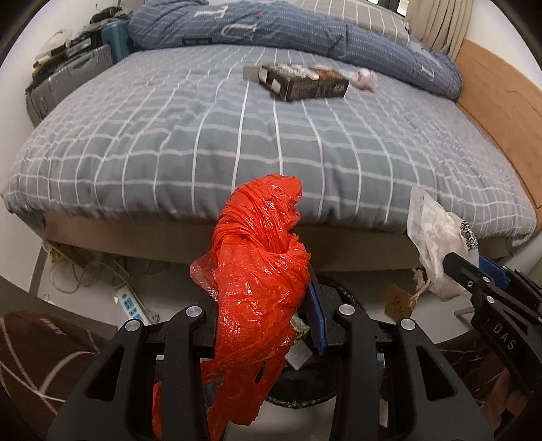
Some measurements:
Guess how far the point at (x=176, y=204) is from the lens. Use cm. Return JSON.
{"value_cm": 22.2}

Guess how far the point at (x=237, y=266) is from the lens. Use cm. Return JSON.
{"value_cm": 8.4}

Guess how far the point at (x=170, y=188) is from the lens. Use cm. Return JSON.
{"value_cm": 21.4}

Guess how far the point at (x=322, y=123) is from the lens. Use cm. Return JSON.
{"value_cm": 26.4}

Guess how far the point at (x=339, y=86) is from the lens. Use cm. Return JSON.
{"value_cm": 32.1}

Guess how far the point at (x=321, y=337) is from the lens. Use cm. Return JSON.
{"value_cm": 6.6}

